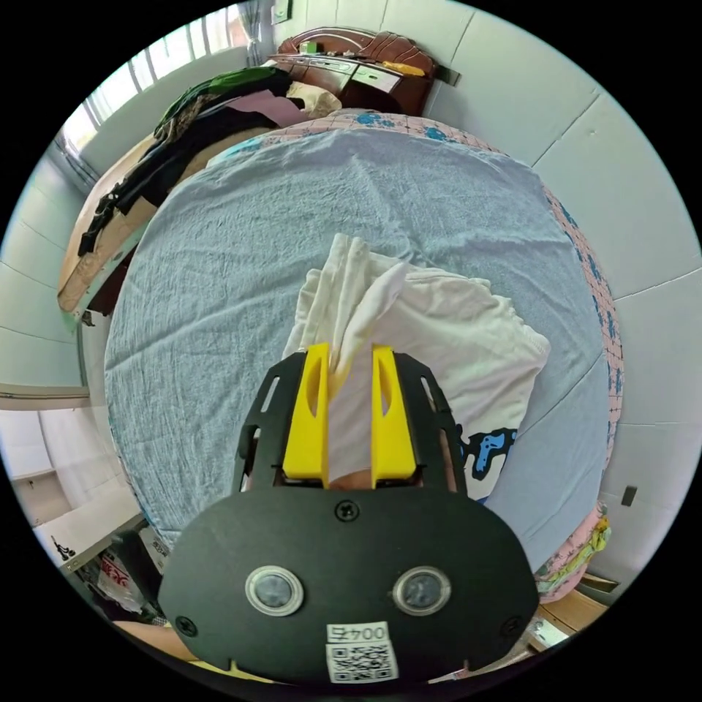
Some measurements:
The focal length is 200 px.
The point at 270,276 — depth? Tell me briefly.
The estimated depth of the point at 270,276 from the camera is 22.0 centimetres.
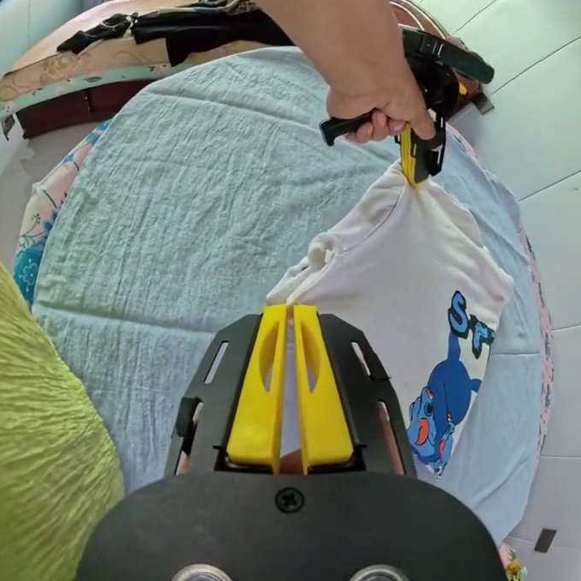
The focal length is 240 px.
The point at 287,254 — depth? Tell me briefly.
The estimated depth of the point at 287,254 from the camera is 22.6 centimetres.
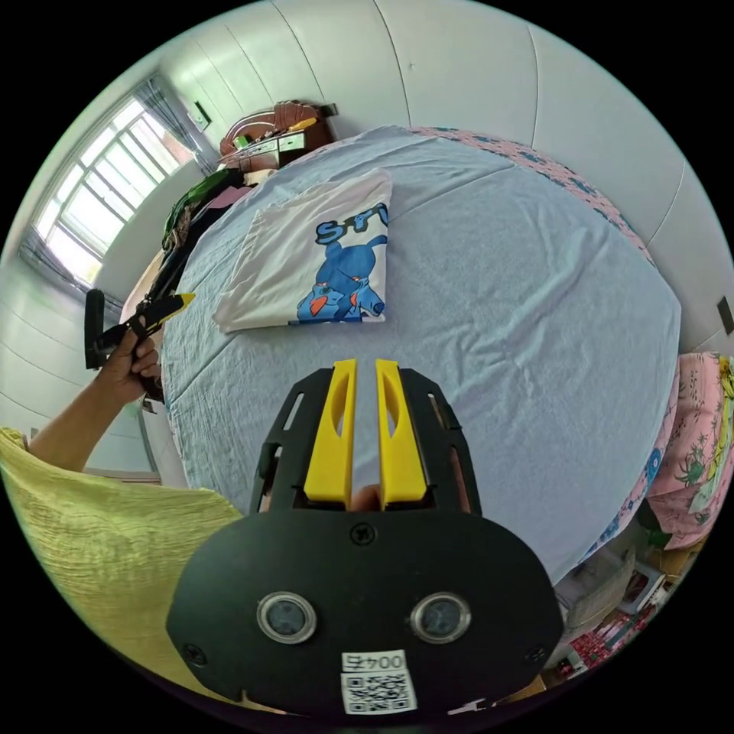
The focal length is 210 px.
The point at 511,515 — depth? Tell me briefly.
The estimated depth of the point at 511,515 from the camera is 17.4 centimetres.
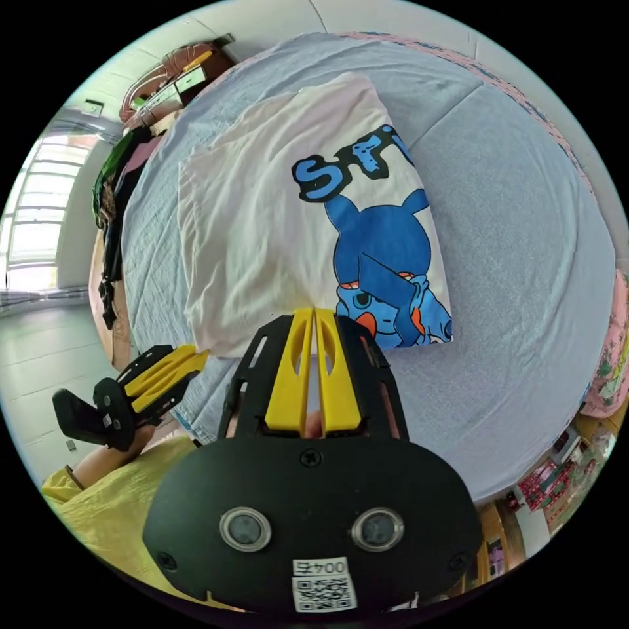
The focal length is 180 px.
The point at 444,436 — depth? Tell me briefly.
The estimated depth of the point at 444,436 from the camera is 17.1 centimetres.
